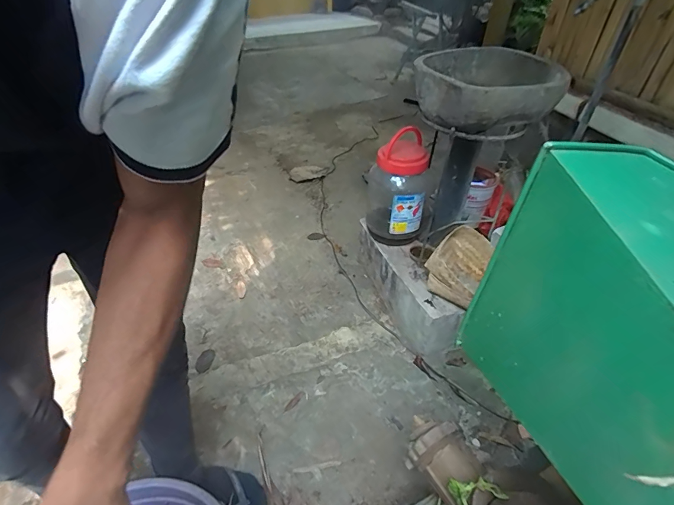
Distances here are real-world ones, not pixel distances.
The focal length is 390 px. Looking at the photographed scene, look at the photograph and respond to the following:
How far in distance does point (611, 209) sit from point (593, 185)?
3.0 cm

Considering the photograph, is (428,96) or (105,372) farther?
(428,96)

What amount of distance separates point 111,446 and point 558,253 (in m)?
0.42

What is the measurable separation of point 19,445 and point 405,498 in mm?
873

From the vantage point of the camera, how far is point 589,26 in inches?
54.92

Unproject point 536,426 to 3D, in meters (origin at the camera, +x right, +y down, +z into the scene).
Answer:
(0.176, 0.155, 0.343)

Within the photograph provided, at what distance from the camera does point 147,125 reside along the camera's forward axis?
26.6cm

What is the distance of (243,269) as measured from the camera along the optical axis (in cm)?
170.6

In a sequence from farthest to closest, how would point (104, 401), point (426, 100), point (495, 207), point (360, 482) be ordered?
point (495, 207) → point (426, 100) → point (360, 482) → point (104, 401)

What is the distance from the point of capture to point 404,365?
132.4 cm

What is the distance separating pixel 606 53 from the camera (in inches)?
51.33

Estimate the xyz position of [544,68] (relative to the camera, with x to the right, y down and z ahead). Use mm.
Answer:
(584, -517, 1113)

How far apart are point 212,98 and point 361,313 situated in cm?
130.3

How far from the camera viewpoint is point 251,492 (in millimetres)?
963

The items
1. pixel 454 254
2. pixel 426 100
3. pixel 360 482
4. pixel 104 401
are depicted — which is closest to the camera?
pixel 104 401

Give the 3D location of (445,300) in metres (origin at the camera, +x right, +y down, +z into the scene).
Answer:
(0.359, 0.163, 1.287)

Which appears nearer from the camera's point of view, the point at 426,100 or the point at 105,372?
the point at 105,372

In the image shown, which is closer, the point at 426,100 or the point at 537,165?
the point at 537,165

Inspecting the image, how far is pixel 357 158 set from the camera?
8.784 feet

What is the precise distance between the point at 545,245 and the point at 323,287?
131.0cm

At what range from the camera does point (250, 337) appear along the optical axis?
4.547ft

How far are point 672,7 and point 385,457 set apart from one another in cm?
160.0

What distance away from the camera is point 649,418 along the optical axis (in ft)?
0.82
